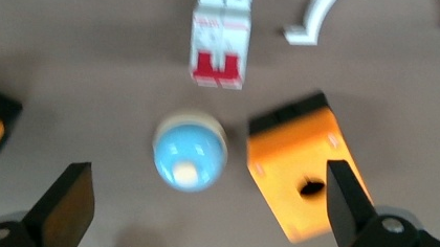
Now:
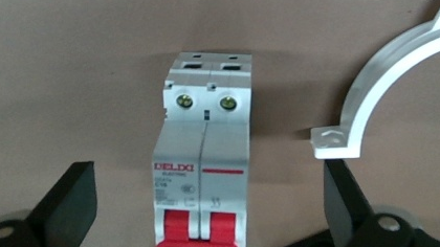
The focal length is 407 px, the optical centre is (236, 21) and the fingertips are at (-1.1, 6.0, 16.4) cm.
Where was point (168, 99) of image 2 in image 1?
out of view
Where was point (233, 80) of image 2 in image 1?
out of view
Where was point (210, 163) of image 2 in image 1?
[228, 19]
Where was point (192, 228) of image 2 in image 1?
[214, 64]
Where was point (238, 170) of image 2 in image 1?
[244, 25]
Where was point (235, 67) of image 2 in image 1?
out of view
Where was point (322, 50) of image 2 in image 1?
out of view
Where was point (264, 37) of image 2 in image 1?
out of view
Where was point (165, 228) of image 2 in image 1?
[197, 63]
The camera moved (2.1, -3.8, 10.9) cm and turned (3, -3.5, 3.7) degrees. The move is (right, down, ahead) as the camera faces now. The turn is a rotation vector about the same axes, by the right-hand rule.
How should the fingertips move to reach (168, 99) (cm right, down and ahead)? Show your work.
In image 1: out of view, so can't triangulate
Estimated depth ~ 16.5 cm
Right of the camera = (x - centre x) * depth / focal length = (168 - 236) * 16.5 / 407 = -2.8 cm
Down from the camera = (y - centre y) * depth / focal length = (99 - 21) * 16.5 / 407 = 3.2 cm
From the fingertips = (right, down, depth) - fingertips = (-2.8, 3.2, 16.5) - (-1.1, 6.0, 16.4) = (-1.7, -2.8, 0.1) cm
Between the fingers? no
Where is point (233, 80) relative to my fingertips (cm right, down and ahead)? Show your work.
In image 1: out of view, so can't triangulate
Estimated depth ~ 16.9 cm
Right of the camera = (x - centre x) * depth / focal length = (233 - 236) * 16.9 / 407 = -0.1 cm
Down from the camera = (y - centre y) * depth / focal length = (80 - 21) * 16.9 / 407 = 2.4 cm
From the fingertips = (right, down, depth) - fingertips = (-0.1, 2.4, 16.9) - (-1.1, 6.0, 16.4) = (1.0, -3.6, 0.5) cm
Between the fingers? no
